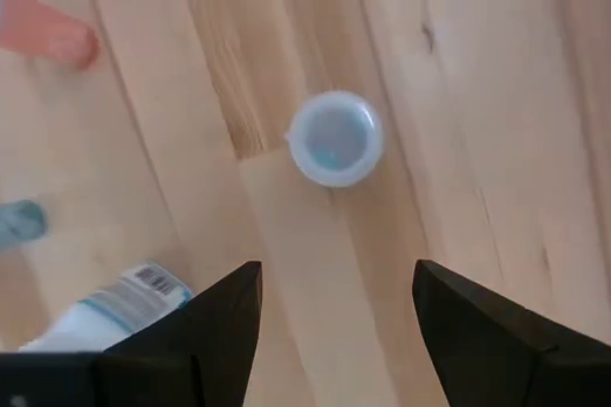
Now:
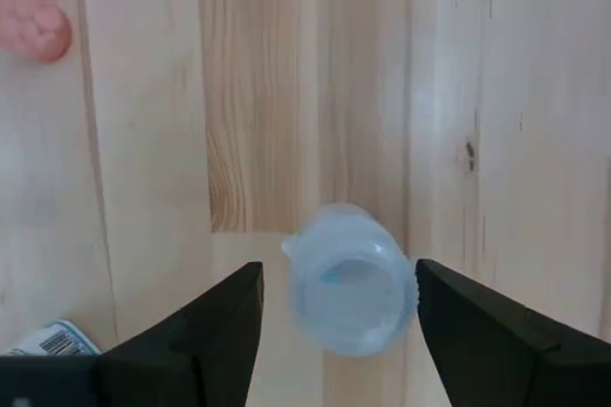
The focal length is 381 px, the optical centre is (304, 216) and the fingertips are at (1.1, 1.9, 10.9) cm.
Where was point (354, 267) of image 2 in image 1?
[343, 126]
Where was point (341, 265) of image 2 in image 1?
[333, 132]
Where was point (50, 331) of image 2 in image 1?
[139, 267]
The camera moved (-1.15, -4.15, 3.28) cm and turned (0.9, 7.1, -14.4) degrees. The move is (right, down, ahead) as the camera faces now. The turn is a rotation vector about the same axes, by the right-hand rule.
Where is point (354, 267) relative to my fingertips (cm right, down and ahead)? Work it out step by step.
In image 1: (343, 126)
Lens distortion: small
With the camera's turn undone = (343, 126) rotated by (-0.9, -7.1, 14.4) degrees = (316, 139)
Shift in y = 139 - 267 = -128 px
Pixels from centre = 139 - 216 = -77 px
Depth = (focal length * move down - pixels from centre * move ahead) / shift = (381 * (-4.15) - (-77) * 3.28) / (-128) = (-1581.15 - (-252.56)) / (-128) = -1328.59 / (-128) = 10.4 cm
Right of the camera = (x - centre x) * depth / focal length = (354 - 304) * 10.4 / 381 = 1.4 cm
Down from the camera = (y - centre y) * depth / focal length = (267 - 216) * 10.4 / 381 = 1.4 cm
From the fingertips = (right, down, depth) - fingertips = (1.4, 1.4, 10.4) - (1.1, 1.9, 10.9) = (0.3, -0.5, -0.5) cm
Between the fingers? yes
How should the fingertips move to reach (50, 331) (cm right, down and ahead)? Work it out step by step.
In image 1: (139, 267)
Lens distortion: small
With the camera's turn undone = (139, 267) rotated by (-0.9, -7.1, 14.4) degrees = (71, 225)
Shift in y = 225 - 331 = -106 px
Pixels from centre = 225 - 216 = 9 px
Depth = (focal length * move down - pixels from centre * move ahead) / shift = (381 * (-4.15) - 9 * 3.28) / (-106) = (-1581.15 - 29.52) / (-106) = -1610.67 / (-106) = 15.2 cm
Right of the camera ≈ -10.3 cm
Down from the camera ≈ 4.6 cm
From the fingertips = (right, down, depth) - fingertips = (-10.3, 4.6, 15.2) - (1.1, 1.9, 10.9) = (-11.4, 2.7, 4.3) cm
Between the fingers? no
